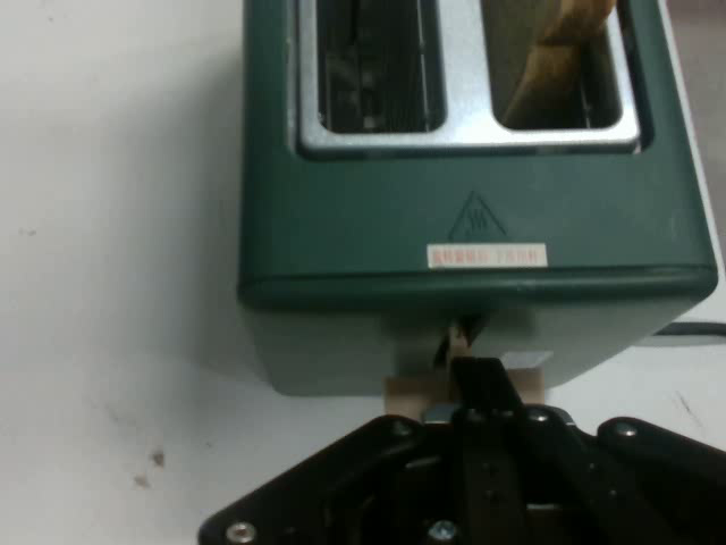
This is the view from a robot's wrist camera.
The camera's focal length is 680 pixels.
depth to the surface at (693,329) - 342 millimeters
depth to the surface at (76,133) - 368 millimeters
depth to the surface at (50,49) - 385 millimeters
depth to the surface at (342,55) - 292 millimeters
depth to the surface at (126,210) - 355 millimeters
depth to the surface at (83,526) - 305 millimeters
